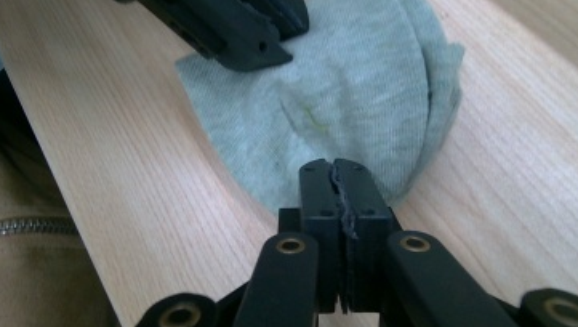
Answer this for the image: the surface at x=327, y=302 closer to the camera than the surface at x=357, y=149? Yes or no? yes
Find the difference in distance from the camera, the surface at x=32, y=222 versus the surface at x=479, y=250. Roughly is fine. about 6 cm
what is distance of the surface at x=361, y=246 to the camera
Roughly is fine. about 6 cm
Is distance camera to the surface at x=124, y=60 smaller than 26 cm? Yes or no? yes
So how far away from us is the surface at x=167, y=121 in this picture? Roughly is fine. about 14 cm
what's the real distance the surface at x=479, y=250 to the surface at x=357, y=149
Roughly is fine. about 5 cm
